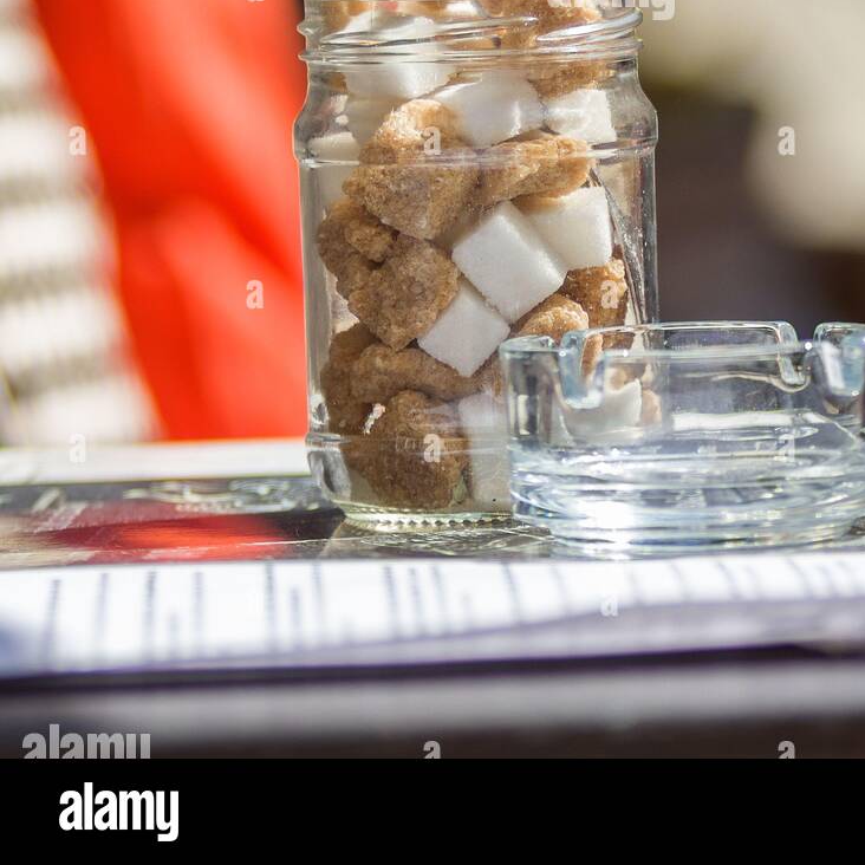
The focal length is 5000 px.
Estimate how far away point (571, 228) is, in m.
1.073
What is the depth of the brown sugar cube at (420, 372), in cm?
106.6
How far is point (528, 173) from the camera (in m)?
1.068
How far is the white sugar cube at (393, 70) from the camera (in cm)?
108.0
